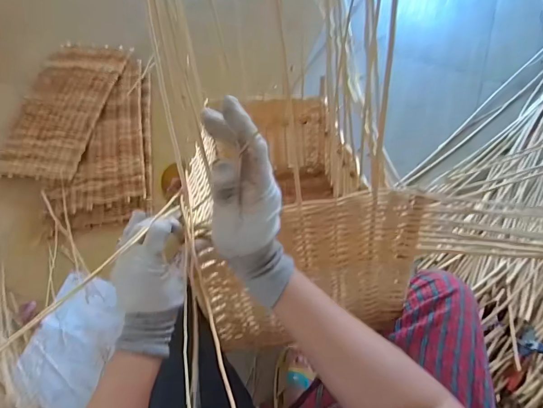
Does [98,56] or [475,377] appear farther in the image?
[98,56]

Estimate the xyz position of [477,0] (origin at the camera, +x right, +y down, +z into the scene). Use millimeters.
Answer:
(764, -756, 1286)

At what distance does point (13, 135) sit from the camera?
1.074 metres

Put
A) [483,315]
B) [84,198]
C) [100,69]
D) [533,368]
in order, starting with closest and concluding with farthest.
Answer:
[533,368] < [483,315] < [84,198] < [100,69]

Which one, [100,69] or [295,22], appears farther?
[100,69]

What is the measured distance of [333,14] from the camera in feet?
2.657

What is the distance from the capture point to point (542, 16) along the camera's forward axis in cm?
120.9

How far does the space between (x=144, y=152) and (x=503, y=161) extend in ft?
3.509

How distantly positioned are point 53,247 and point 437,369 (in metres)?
0.976

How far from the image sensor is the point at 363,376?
0.331 meters

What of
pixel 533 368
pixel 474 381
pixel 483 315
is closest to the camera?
pixel 474 381

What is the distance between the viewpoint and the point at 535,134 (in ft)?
3.336

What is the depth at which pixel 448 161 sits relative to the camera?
1.037m

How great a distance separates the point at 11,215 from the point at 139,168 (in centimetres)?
38.0

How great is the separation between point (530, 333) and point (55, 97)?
1.472 m

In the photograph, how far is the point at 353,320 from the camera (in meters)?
0.357

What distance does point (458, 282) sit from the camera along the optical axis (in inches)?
22.70

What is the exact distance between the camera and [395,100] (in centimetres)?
114.4

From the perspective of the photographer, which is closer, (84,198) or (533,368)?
(533,368)

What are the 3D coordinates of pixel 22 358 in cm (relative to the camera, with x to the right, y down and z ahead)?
(-60.7, 37.6, 84.4)

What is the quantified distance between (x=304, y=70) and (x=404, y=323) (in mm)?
641

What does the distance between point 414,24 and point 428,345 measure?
3.704 ft

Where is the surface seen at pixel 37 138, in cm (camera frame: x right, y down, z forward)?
(-72.4, -20.3, 107.0)
